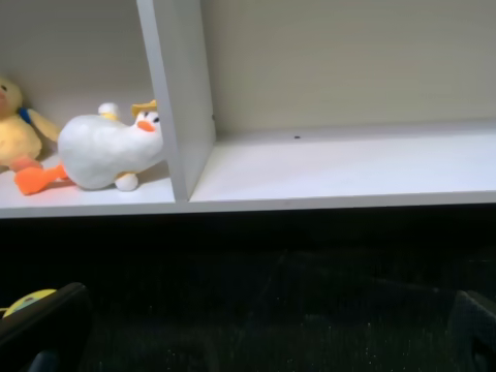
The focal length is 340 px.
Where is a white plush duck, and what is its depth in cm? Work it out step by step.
Pixel: (111, 150)
Opposite edges: (86, 115), (90, 188)
Size in the image = sqrt((90 - 86)^2 + (188 - 115)^2) = 73 px
Actual size ≈ 7.5 cm
Depth = focal length * actual size / size in the image = 340 * 7.5 / 73 = 34.9 cm
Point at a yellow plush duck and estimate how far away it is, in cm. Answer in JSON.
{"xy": [9, 141], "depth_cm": 40.9}
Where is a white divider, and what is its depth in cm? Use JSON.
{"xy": [169, 17], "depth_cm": 28.5}
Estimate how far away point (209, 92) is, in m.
0.437
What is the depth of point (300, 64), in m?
0.445
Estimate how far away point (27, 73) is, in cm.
43.9
